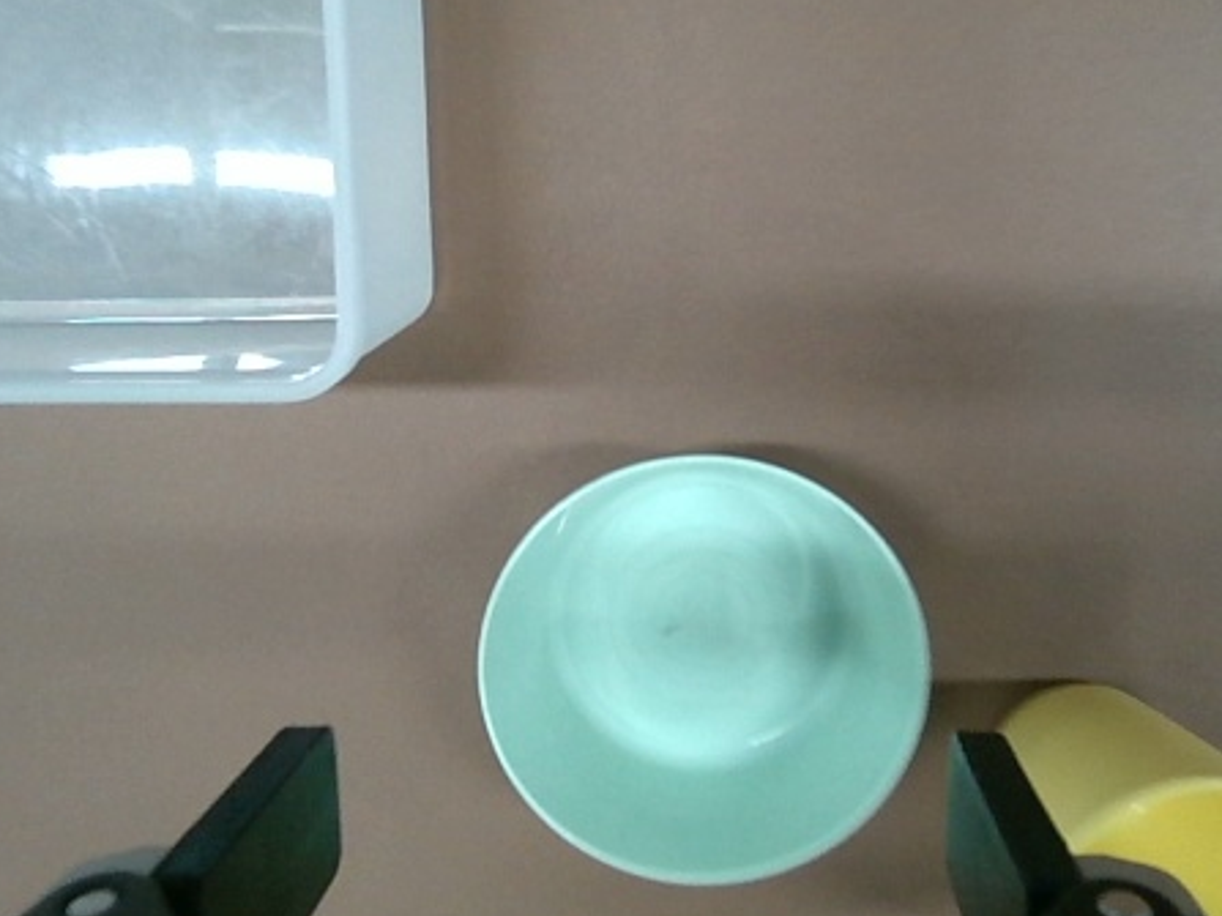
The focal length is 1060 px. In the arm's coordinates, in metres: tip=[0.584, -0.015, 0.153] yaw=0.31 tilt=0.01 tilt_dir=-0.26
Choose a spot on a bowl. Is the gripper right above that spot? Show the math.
Bowl: at (706, 665)
Going straight down, the gripper lands at: (672, 555)
Gap right in the image ~ 0.010 m
Gap up in the image ~ -0.036 m
Image right, in the arm's axes = (cos(yaw), sin(yaw)) = (cos(0.31), sin(0.31)) = (0.952, 0.305)
Image up, in the arm's axes = (-sin(yaw), cos(yaw)) = (-0.305, 0.952)
Move = gap right * image right + gap up * image up = 0.010 * (0.952, 0.305) + (-0.036) * (-0.305, 0.952) = (0.020, -0.031) m
New position = tip + move = (0.584, -0.015) + (0.020, -0.031) = (0.604, -0.046) m
Length of the move = sqrt(0.020**2 + (-0.031)**2) = 0.037 m
Lined up (within 0.02 m)? 0.037 >= 0.02, so no
